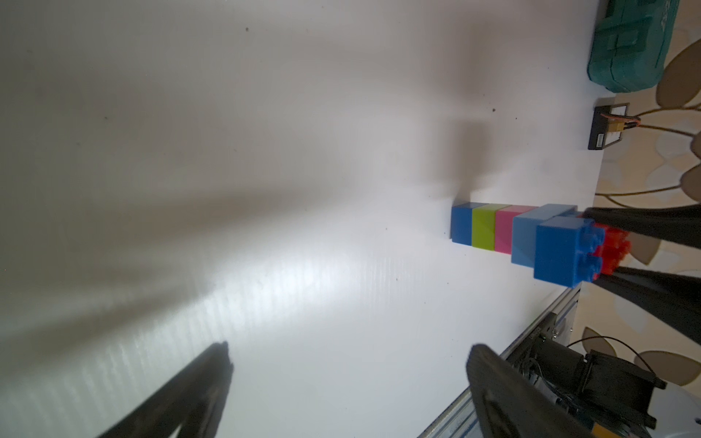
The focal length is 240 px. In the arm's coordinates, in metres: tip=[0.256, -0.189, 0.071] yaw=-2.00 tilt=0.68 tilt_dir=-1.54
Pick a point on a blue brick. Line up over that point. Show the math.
Blue brick: pixel (527, 221)
Where the gripper would land: (289, 294)
Gap right in the picture ≈ 0.144 m
Gap up in the picture ≈ 0.034 m
Picture right, in the arm's axes = (cos(yaw), sin(yaw)) = (cos(-2.00), sin(-2.00)) = (-0.416, -0.909)
Picture up, in the arm's axes = (-sin(yaw), cos(yaw)) = (0.909, -0.416)
Move = gap right * picture right + gap up * picture up = 0.144 * (-0.416, -0.909) + 0.034 * (0.909, -0.416) = (-0.029, -0.145) m
New position = tip + move = (0.256, -0.189) + (-0.029, -0.145) = (0.227, -0.334) m
Length of the move = sqrt((-0.029)^2 + (-0.145)^2) = 0.148 m
Already lined up (within 0.02 m)? 0.148 >= 0.02, so no
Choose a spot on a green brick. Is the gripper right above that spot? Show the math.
Green brick: pixel (483, 213)
Where the gripper would land: (289, 294)
Gap right in the picture ≈ 0.156 m
Gap up in the picture ≈ 0.033 m
Picture right, in the arm's axes = (cos(yaw), sin(yaw)) = (cos(-2.00), sin(-2.00)) = (-0.416, -0.909)
Picture up, in the arm's axes = (-sin(yaw), cos(yaw)) = (0.909, -0.416)
Move = gap right * picture right + gap up * picture up = 0.156 * (-0.416, -0.909) + 0.033 * (0.909, -0.416) = (-0.035, -0.156) m
New position = tip + move = (0.256, -0.189) + (-0.035, -0.156) = (0.221, -0.345) m
Length of the move = sqrt((-0.035)^2 + (-0.156)^2) = 0.160 m
Lined up (within 0.02 m)? 0.160 >= 0.02, so no
